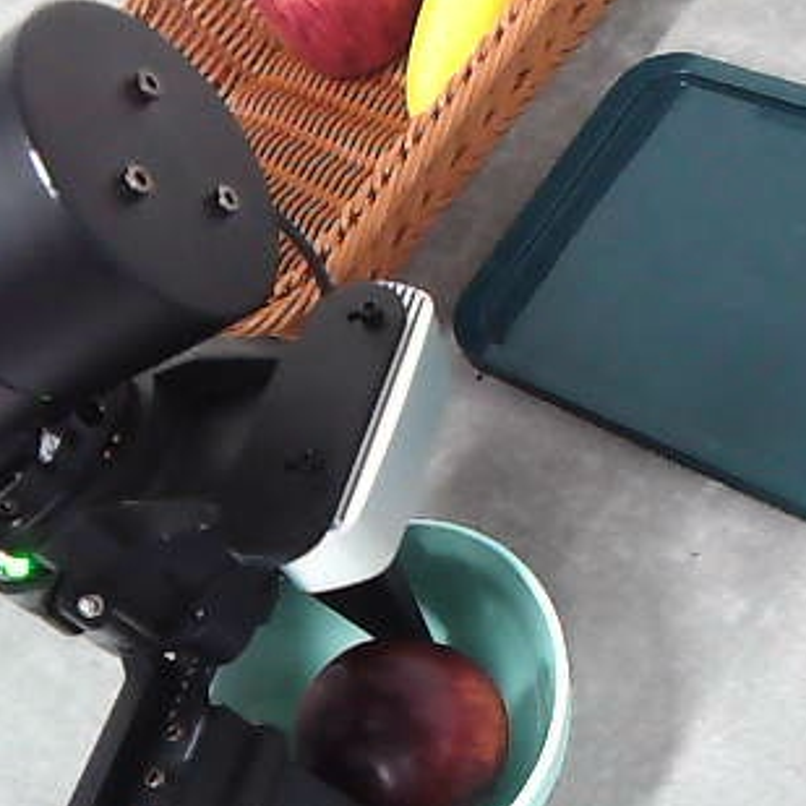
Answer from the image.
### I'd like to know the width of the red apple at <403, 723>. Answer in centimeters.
Looks like 6.0 centimetres.

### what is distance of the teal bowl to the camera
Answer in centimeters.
It's roughly 37.5 centimetres from the lens.

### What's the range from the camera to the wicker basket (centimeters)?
43.4 centimetres from the camera.

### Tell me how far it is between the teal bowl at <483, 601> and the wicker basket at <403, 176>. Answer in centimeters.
About 16.9 centimetres.

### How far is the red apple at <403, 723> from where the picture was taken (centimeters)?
The depth is 33.1 centimetres.

